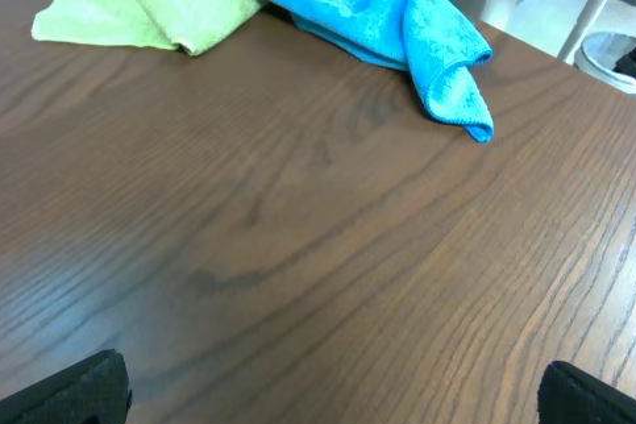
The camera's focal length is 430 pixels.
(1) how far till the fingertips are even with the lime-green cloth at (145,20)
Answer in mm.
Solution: 356 mm.
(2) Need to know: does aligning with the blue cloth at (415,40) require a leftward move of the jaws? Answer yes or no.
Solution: No.
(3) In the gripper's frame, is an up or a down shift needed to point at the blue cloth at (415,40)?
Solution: Up.
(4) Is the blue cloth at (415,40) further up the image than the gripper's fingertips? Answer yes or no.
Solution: Yes.
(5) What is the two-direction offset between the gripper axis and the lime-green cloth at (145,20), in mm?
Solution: Left by 171 mm, then up by 89 mm.
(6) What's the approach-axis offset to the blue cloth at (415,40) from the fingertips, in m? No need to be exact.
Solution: 0.31 m.
